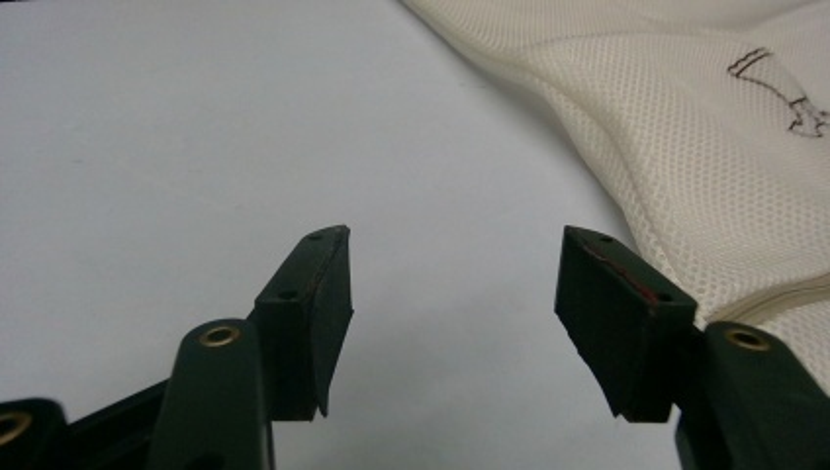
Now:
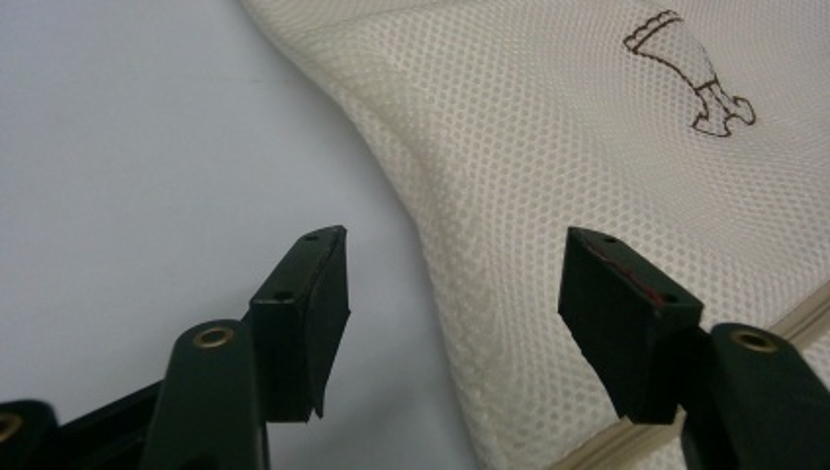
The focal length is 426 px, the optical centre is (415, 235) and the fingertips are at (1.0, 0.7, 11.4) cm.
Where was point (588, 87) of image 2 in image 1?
[708, 97]
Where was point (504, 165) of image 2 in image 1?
[667, 141]
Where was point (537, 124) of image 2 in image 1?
[680, 116]
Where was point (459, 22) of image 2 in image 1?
[618, 45]
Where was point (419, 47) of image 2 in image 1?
[594, 60]
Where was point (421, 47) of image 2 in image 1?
[595, 60]
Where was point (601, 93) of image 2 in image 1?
[714, 99]
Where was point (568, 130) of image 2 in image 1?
[703, 122]
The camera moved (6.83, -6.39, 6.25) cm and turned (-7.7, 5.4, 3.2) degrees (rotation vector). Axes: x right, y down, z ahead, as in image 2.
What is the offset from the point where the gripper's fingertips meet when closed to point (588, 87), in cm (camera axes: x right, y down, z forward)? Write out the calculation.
Match in image 1: (708, 97)
Lens distortion: small
Without the rotation = (708, 97) rotated by (7.7, -5.4, -3.2) degrees = (657, 25)
Shift in x = 657 - 588 = 69 px
Pixels from centre = 657 - 415 = 242 px
Depth = (focal length * move right - pixels from centre * move ahead) / shift = (426 * 6.83 - 242 * 6.25) / 69 = (2909.58 - 1512.5) / 69 = 1397.08 / 69 = 20.2 cm
Right of the camera = (x - centre x) * depth / focal length = (588 - 415) * 20.2 / 426 = 8.2 cm
Down from the camera = (y - centre y) * depth / focal length = (87 - 235) * 20.2 / 426 = -7.0 cm
From the fingertips = (right, down, depth) - fingertips = (8.2, -7.0, 20.2) - (1.0, 0.7, 11.4) = (7.2, -7.7, 8.8) cm
Between the fingers? no
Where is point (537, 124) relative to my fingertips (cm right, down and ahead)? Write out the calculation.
Match in image 1: (680, 116)
Lens distortion: small
Without the rotation = (680, 116) rotated by (7.7, -5.4, -3.2) degrees = (630, 46)
Shift in x = 630 - 537 = 93 px
Pixels from centre = 630 - 415 = 215 px
Depth = (focal length * move right - pixels from centre * move ahead) / shift = (426 * 6.83 - 215 * 6.25) / 93 = (2909.58 - 1343.75) / 93 = 1565.83 / 93 = 16.8 cm
Right of the camera = (x - centre x) * depth / focal length = (537 - 415) * 16.8 / 426 = 4.8 cm
Down from the camera = (y - centre y) * depth / focal length = (124 - 235) * 16.8 / 426 = -4.4 cm
From the fingertips = (right, down, depth) - fingertips = (4.8, -4.4, 16.8) - (1.0, 0.7, 11.4) = (3.8, -5.1, 5.4) cm
Between the fingers? no
